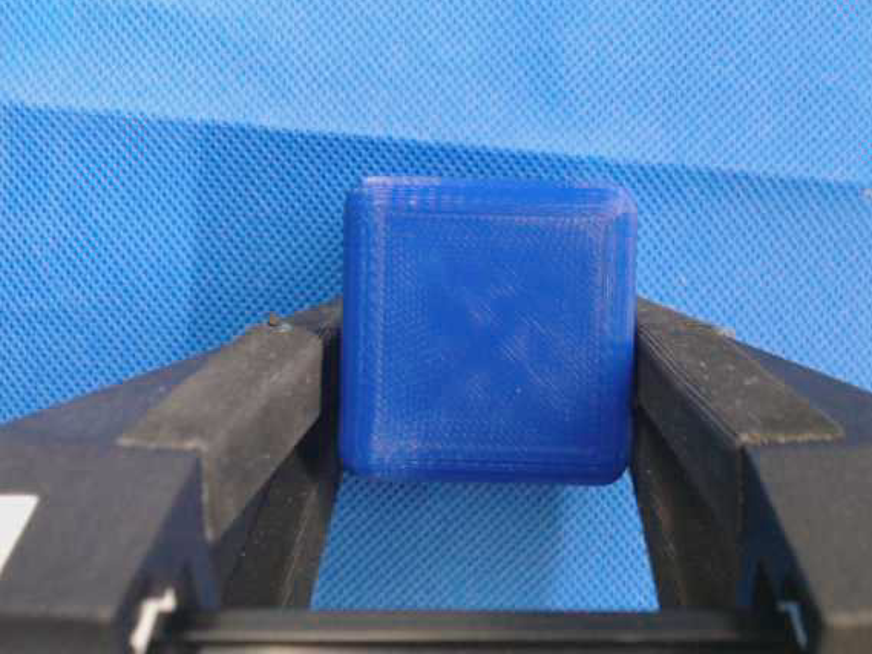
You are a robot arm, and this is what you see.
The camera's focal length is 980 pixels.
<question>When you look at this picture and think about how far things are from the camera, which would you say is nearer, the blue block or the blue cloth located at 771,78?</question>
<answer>blue block</answer>
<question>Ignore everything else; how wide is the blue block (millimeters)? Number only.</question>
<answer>39</answer>
